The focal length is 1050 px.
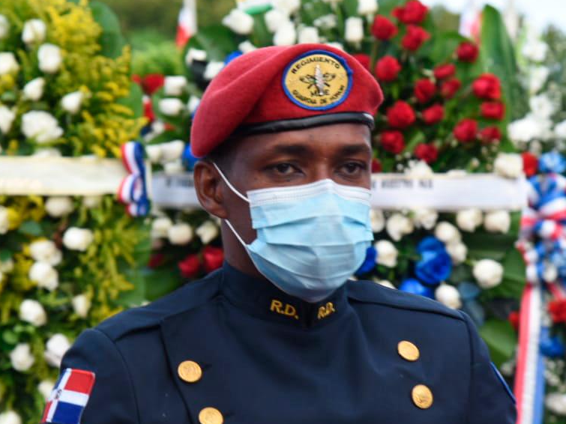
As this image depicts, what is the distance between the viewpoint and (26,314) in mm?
4027

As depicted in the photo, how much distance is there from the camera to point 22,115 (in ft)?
13.9

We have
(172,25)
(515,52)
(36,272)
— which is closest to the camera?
(36,272)

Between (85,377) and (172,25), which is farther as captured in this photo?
(172,25)

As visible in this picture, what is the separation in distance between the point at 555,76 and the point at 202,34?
1842 mm

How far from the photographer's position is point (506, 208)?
15.1ft

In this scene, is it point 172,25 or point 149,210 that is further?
point 172,25

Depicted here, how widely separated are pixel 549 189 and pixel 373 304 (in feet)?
8.81

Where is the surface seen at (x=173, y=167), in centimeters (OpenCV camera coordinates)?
(-50, -20, 475)

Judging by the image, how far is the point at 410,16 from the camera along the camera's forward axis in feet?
15.3

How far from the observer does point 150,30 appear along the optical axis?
3508cm

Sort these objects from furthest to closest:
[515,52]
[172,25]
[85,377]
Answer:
1. [172,25]
2. [515,52]
3. [85,377]

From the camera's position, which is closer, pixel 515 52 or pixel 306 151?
pixel 306 151

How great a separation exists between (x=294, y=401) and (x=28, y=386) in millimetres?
2246

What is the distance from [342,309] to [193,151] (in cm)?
49

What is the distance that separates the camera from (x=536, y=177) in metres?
4.99

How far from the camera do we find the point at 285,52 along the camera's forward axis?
227cm

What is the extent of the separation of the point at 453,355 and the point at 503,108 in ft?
7.93

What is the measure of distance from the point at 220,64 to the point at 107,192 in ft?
2.87

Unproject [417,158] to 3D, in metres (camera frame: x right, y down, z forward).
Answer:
(0.59, -0.23, 4.59)

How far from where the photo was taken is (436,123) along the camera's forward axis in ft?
15.1

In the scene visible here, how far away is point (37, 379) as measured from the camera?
414 centimetres

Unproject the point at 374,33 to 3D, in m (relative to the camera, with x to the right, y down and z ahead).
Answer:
(0.40, -0.78, 4.61)
